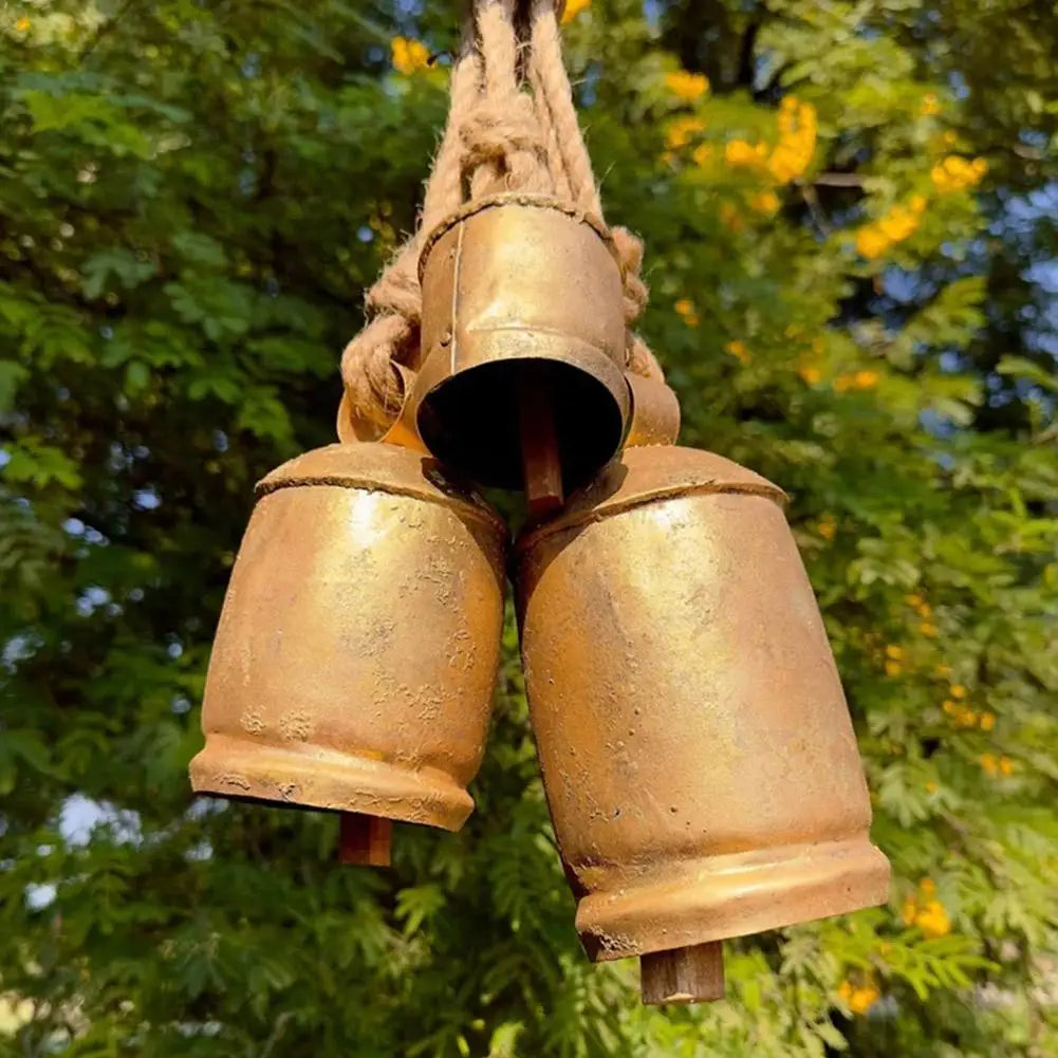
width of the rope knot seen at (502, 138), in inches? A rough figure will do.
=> It measures about 1 inch.
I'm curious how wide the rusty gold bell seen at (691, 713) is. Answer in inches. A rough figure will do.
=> Somewhere near 4 inches.
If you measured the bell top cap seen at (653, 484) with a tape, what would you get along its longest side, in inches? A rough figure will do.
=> My estimate is 3 inches.
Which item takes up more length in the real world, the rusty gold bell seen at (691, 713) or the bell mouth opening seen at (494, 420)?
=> The rusty gold bell comes out bigger.
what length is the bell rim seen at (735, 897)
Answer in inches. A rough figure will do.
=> It's 4 inches long.
